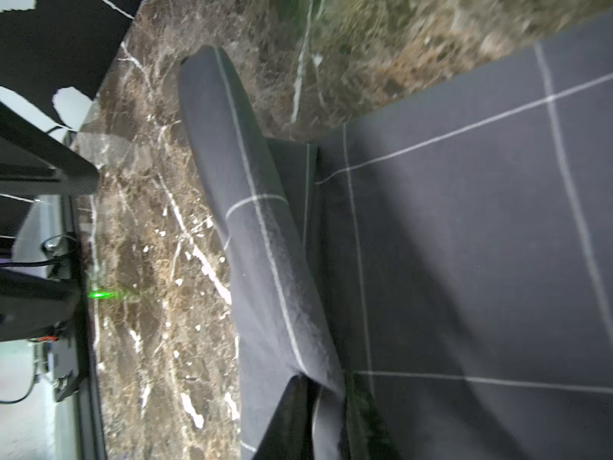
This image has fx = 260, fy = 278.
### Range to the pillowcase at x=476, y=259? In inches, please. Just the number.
3.7

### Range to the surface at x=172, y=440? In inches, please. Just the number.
8.2

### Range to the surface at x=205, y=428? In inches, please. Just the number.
7.5

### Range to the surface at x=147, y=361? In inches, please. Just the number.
9.7

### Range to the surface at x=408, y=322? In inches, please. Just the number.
4.2

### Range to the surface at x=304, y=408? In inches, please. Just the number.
2.9

